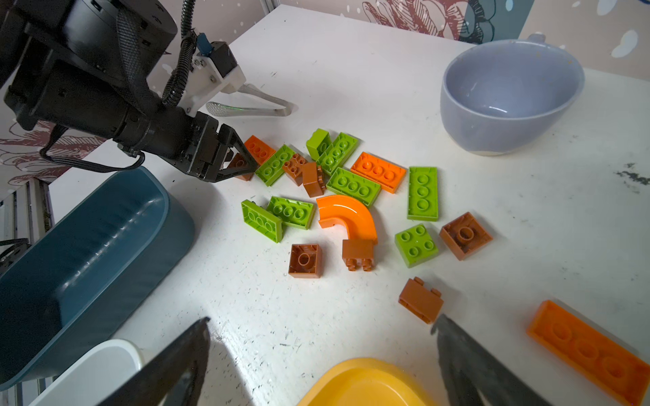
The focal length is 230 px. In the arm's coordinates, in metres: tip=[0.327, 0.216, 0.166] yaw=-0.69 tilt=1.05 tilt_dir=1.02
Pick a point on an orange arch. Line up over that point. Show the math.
Orange arch: pixel (348, 214)
Spot straight below the gripper: (360, 344)
Error right in the picture ≈ -0.001 m
Error up in the picture ≈ 0.126 m
Picture right, in the arm's axes = (cos(yaw), sin(yaw)) = (cos(-0.69), sin(-0.69)) = (0.771, -0.637)
Picture up, in the arm's axes = (-sin(yaw), cos(yaw)) = (0.637, 0.771)
Move = error right * picture right + error up * picture up = -0.001 * (0.771, -0.637) + 0.126 * (0.637, 0.771) = (0.079, 0.098) m
New position = tip + move = (0.327, 0.216) + (0.079, 0.098) = (0.406, 0.314) m
Distance to move = sqrt(0.079^2 + 0.098^2) = 0.126 m
Lined up before the move (within 0.02 m)? 0.126 >= 0.02, so no
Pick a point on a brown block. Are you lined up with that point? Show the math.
Brown block: pixel (420, 298)
Spot straight below the gripper: (360, 344)
Error right in the picture ≈ 0.058 m
Error up in the picture ≈ 0.030 m
Picture right, in the arm's axes = (cos(yaw), sin(yaw)) = (cos(-0.69), sin(-0.69)) = (0.771, -0.637)
Picture up, in the arm's axes = (-sin(yaw), cos(yaw)) = (0.637, 0.771)
Move = error right * picture right + error up * picture up = 0.058 * (0.771, -0.637) + 0.030 * (0.637, 0.771) = (0.064, -0.014) m
New position = tip + move = (0.327, 0.216) + (0.064, -0.014) = (0.391, 0.202) m
Distance to move = sqrt(0.064^2 + (-0.014)^2) = 0.066 m
Lined up (within 0.02 m)? 0.066 >= 0.02, so no
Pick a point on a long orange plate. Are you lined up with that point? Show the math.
Long orange plate: pixel (591, 347)
Spot straight below the gripper: (360, 344)
Error right in the picture ≈ 0.176 m
Error up in the picture ≈ -0.005 m
Picture right, in the arm's axes = (cos(yaw), sin(yaw)) = (cos(-0.69), sin(-0.69)) = (0.771, -0.637)
Picture up, in the arm's axes = (-sin(yaw), cos(yaw)) = (0.637, 0.771)
Move = error right * picture right + error up * picture up = 0.176 * (0.771, -0.637) + (-0.005) * (0.637, 0.771) = (0.133, -0.116) m
New position = tip + move = (0.327, 0.216) + (0.133, -0.116) = (0.460, 0.100) m
Distance to move = sqrt(0.133^2 + (-0.116)^2) = 0.176 m
Lined up (within 0.02 m)? 0.176 >= 0.02, so no
